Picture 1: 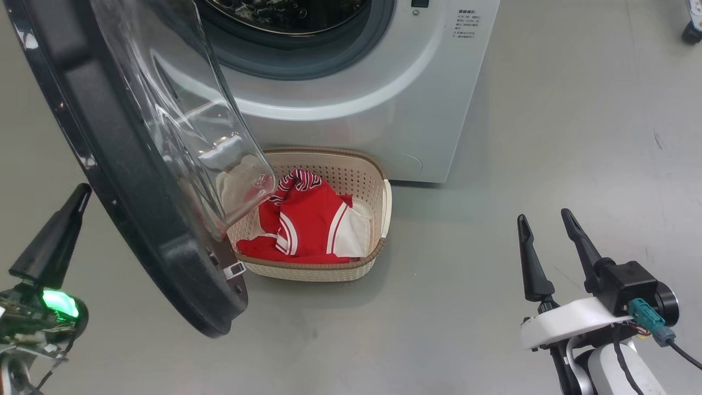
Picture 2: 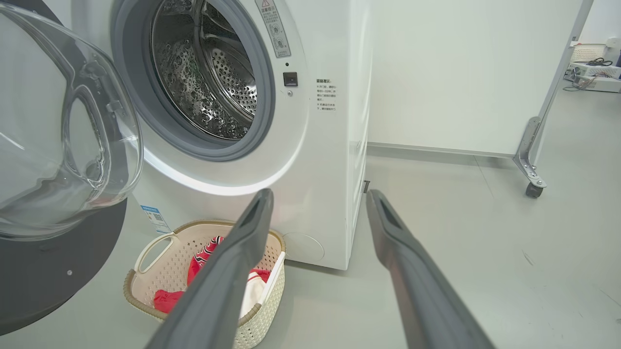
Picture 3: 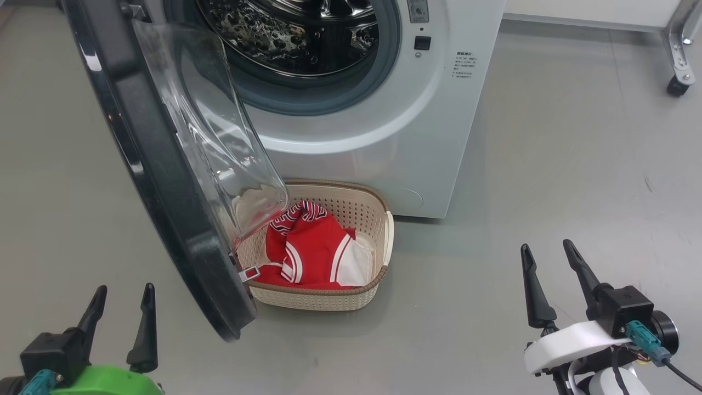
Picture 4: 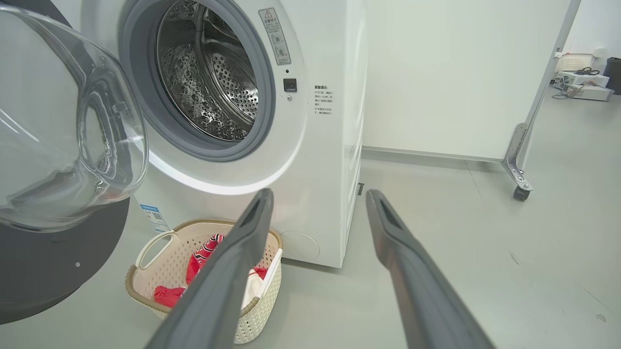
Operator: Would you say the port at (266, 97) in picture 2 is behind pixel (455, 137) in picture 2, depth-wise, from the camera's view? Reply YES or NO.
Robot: NO
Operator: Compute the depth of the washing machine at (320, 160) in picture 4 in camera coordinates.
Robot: The depth is 39.5cm.
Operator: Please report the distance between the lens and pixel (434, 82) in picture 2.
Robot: Maybe 77.4cm.
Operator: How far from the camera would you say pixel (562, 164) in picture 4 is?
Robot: Looks like 94.0cm.
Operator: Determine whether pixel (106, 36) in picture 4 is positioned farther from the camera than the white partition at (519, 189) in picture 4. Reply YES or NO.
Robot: NO
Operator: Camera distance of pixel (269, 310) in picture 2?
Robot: That's 41.4cm.
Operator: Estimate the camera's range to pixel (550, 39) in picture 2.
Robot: About 62.4cm from the camera.
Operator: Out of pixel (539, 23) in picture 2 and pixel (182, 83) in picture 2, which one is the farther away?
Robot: Pixel (539, 23) in picture 2, by depth.
